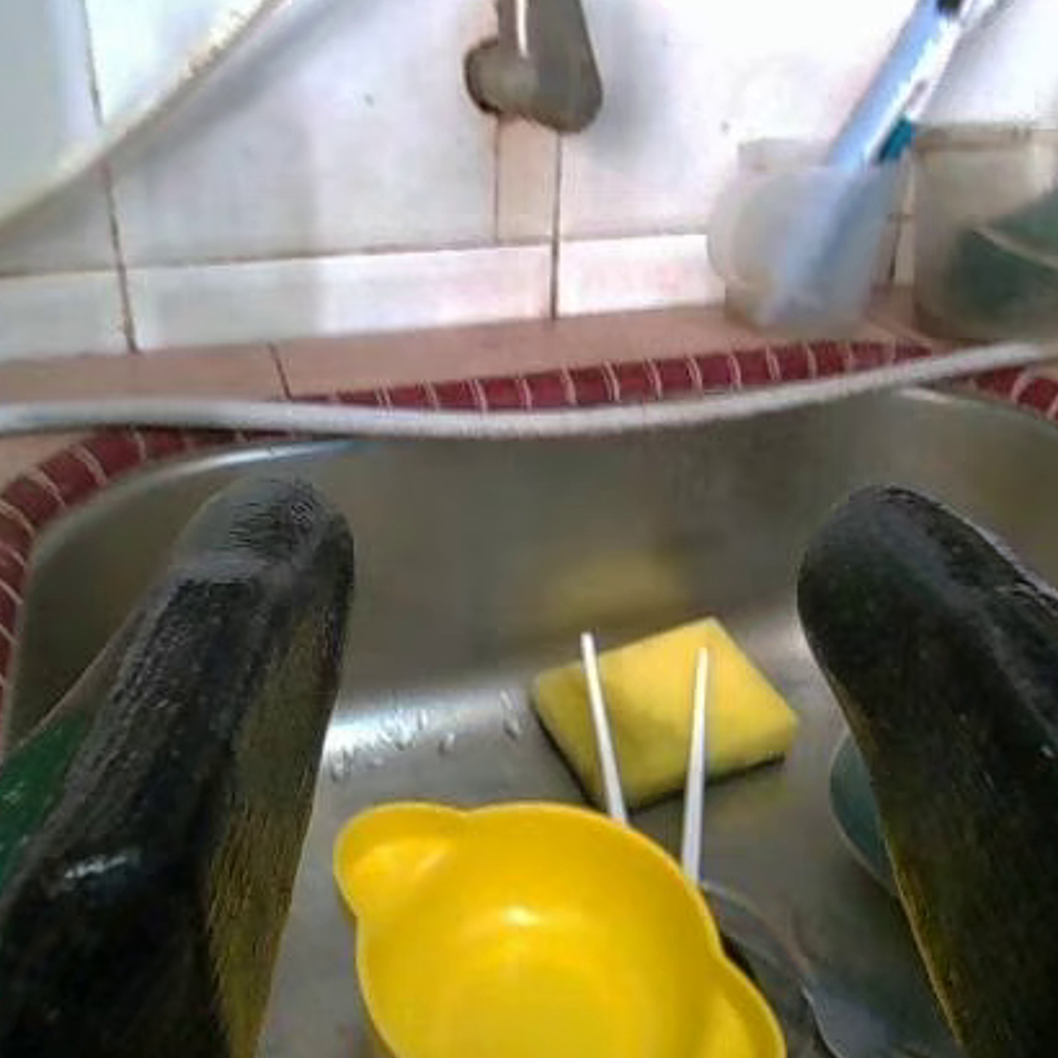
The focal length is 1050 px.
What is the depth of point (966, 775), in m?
0.07
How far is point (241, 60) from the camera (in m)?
0.40
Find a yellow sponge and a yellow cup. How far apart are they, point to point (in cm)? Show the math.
Yellow sponge: at (667, 708), depth ~ 44.4 cm
Yellow cup: at (550, 950), depth ~ 33.6 cm
Offset across the image ~ 7.5 cm
Depth offset = 44.4 - 33.6 = 10.8 cm
Distance = sqrt(offset across the image**2 + depth offset**2) = sqrt(7.5**2 + 10.8**2) = 13.1 cm
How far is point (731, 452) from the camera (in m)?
0.44
